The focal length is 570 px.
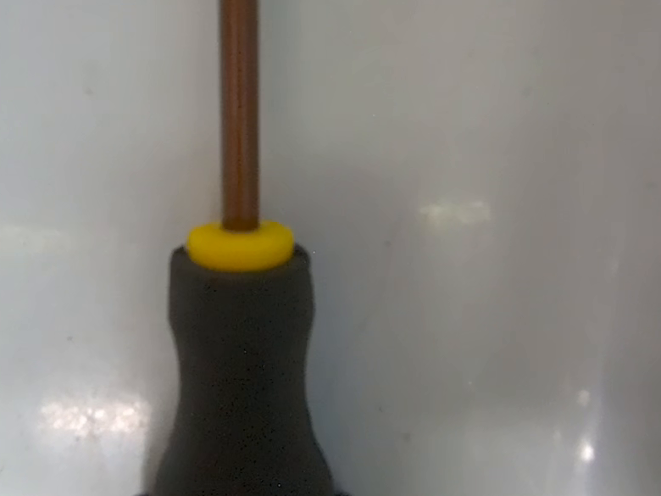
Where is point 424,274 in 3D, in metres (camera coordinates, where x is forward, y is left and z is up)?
(0.091, -0.014, -0.003)

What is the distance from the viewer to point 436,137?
83 mm

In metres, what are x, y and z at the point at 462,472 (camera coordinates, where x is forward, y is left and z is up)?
(0.104, -0.022, -0.036)

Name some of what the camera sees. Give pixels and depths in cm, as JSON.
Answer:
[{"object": "screwdriver", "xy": [243, 394], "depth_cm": 7.7}]

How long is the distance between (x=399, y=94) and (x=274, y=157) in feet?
0.064

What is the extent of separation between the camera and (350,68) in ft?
0.260

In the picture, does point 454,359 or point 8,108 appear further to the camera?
point 454,359

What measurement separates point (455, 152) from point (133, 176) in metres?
0.047

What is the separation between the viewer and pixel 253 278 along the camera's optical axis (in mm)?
74

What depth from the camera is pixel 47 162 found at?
0.260 ft

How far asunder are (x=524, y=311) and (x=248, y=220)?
0.046m

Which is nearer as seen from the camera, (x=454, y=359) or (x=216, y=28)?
(x=216, y=28)

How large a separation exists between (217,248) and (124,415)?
1.52 inches

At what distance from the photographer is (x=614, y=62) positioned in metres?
0.080

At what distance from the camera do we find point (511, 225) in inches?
3.50

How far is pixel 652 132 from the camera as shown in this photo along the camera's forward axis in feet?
0.271

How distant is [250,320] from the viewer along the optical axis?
7.5 centimetres
